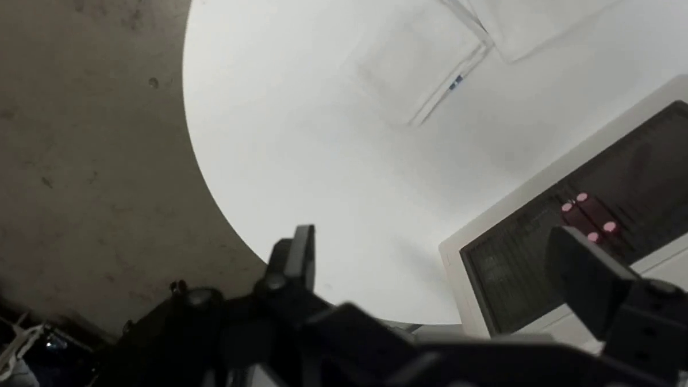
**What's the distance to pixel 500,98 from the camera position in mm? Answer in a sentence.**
From where the picture was taken, pixel 500,98 is about 665 millimeters away.

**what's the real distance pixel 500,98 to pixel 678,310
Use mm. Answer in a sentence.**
A string stretched from pixel 500,98 to pixel 678,310 would measure 606 millimeters.

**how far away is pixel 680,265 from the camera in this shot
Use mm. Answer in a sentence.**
Pixel 680,265 has a depth from the camera of 462 millimeters.

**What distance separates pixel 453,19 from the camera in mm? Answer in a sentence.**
The estimated depth of pixel 453,19 from the camera is 609 millimeters.

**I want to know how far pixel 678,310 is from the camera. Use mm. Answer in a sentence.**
The depth of pixel 678,310 is 109 millimeters.

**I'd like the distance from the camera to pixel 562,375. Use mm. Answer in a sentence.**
In camera coordinates, pixel 562,375 has a depth of 87 millimeters.

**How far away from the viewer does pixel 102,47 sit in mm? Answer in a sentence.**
Pixel 102,47 appears at a camera distance of 1557 millimeters.

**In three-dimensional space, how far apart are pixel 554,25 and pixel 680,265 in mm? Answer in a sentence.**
Pixel 680,265 lies at a distance from pixel 554,25 of about 355 millimeters.

